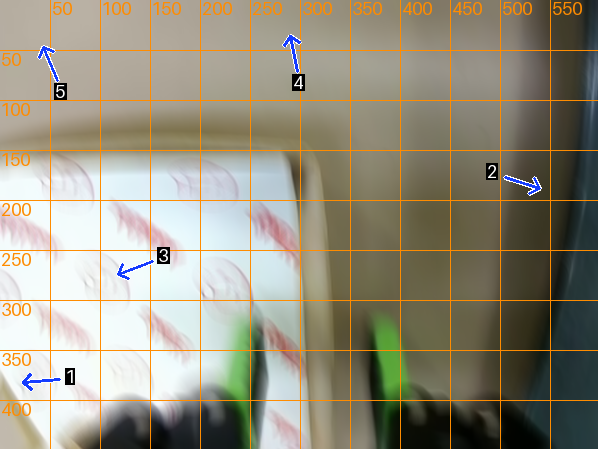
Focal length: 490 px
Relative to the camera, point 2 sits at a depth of 14 cm.
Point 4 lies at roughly 13 cm from the camera.
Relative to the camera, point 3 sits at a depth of 16 cm.
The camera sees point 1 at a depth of 17 cm.
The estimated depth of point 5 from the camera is 14 cm.
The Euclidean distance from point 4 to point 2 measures 9 cm.
